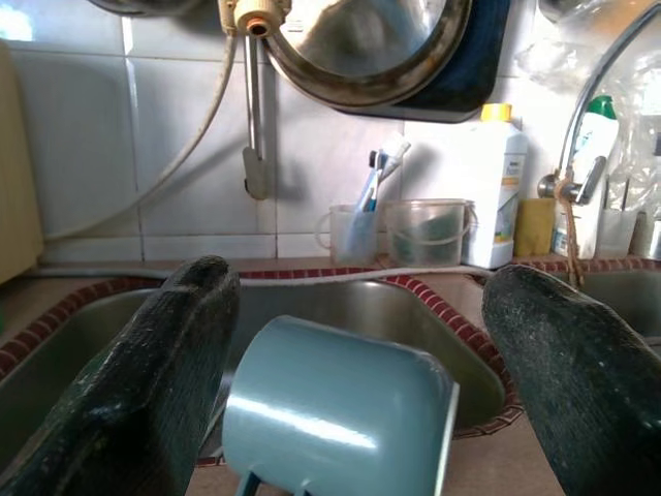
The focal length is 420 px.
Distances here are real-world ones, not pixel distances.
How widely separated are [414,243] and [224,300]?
1.548ft

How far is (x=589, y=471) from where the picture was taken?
6.7 cm

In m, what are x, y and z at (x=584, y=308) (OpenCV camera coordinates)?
(0.044, 0.011, 0.074)

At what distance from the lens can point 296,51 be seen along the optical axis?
1.695 ft

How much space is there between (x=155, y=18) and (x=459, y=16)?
38.7 centimetres

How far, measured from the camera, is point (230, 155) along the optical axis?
0.58m

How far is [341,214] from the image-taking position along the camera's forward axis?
0.58m

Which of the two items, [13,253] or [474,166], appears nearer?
[13,253]

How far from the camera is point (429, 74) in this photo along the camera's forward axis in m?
0.54

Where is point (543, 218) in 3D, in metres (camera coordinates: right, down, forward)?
(0.332, -0.045, 0.664)

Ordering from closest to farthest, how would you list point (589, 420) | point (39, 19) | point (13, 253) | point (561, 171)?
point (589, 420), point (13, 253), point (39, 19), point (561, 171)

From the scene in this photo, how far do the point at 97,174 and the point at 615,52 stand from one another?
71.9 centimetres

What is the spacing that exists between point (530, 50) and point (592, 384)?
685mm

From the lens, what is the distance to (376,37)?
50.7cm

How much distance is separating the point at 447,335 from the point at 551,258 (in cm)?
32.8

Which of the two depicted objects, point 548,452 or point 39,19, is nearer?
point 548,452

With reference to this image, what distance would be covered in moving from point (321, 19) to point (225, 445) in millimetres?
483

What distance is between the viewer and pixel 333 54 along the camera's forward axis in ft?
1.69

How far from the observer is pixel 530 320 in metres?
0.08

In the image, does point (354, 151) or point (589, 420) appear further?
point (354, 151)

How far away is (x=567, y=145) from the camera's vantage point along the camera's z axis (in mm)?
641

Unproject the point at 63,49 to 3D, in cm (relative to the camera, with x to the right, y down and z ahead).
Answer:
(-34.3, -24.9, 51.9)

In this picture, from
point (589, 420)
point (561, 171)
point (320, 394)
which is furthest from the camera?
point (561, 171)
